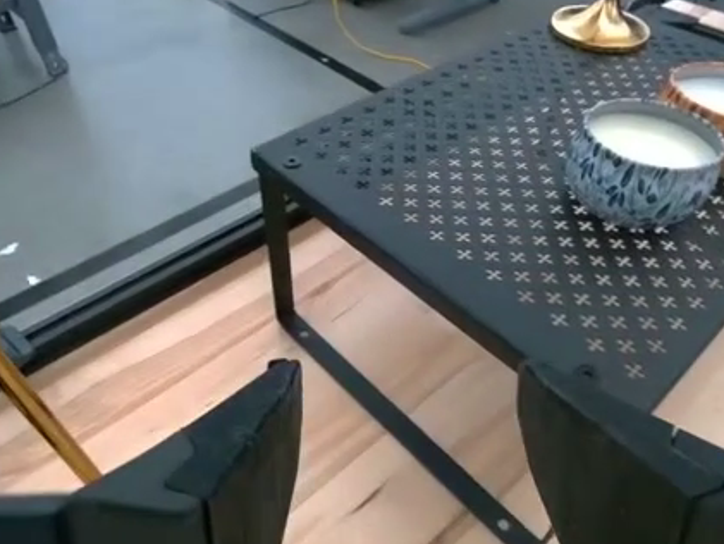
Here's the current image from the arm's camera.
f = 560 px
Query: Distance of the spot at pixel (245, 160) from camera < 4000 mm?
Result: Yep
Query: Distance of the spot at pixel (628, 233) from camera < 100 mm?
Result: Nope
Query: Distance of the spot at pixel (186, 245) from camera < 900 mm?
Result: Yep
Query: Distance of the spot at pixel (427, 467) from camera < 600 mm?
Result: Yep
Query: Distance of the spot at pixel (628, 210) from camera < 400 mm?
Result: Yep
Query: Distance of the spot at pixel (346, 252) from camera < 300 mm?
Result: Nope
